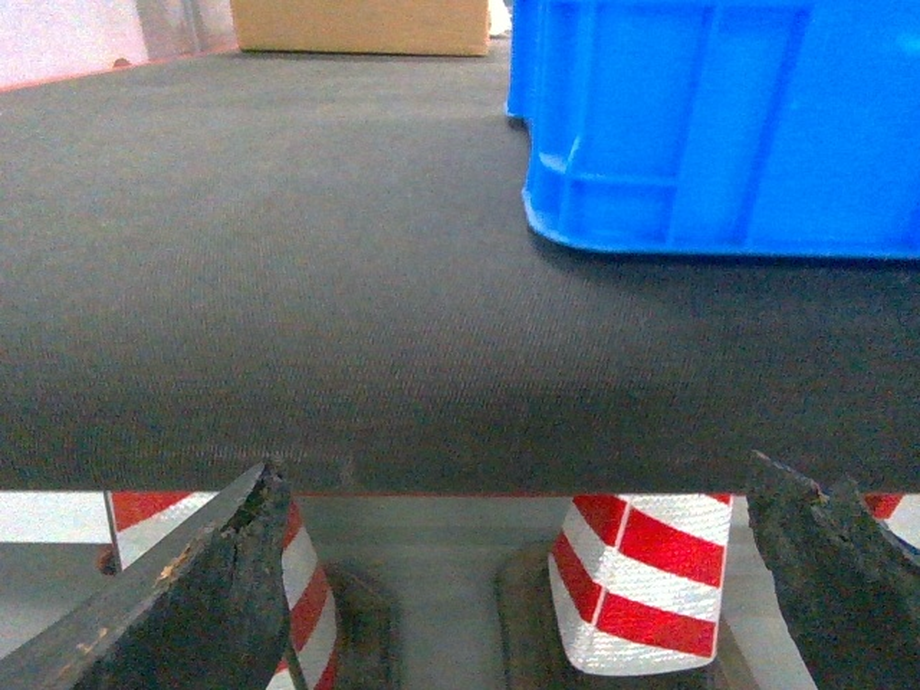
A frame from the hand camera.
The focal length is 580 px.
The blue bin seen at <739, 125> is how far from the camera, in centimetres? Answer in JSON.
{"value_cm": 21.7}
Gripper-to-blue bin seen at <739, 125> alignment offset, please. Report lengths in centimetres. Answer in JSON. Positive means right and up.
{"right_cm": 9.1, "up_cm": 3.4}
